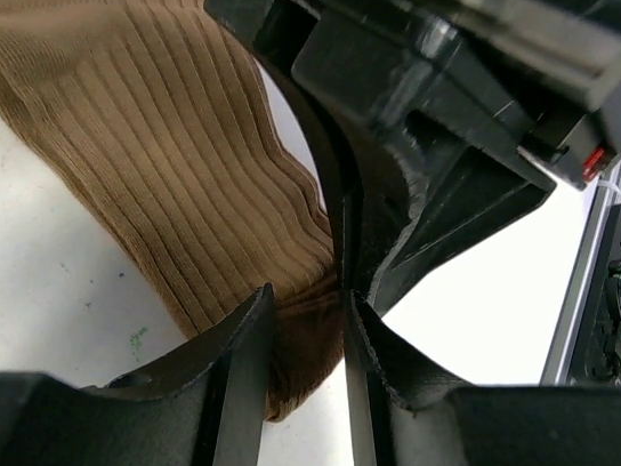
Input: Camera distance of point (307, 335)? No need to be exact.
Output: From where the picture was taken, point (307, 335) is about 16 cm away.
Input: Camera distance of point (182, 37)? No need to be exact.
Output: From where the picture was taken, point (182, 37) is about 16 cm away.
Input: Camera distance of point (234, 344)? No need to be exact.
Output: From where the picture was taken, point (234, 344) is about 9 cm away.
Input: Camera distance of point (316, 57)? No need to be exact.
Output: From where the picture was taken, point (316, 57) is about 7 cm away.
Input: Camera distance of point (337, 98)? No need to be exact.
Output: From where the picture was taken, point (337, 98) is about 7 cm away.
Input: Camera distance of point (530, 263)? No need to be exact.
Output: From where the picture was taken, point (530, 263) is about 31 cm away.
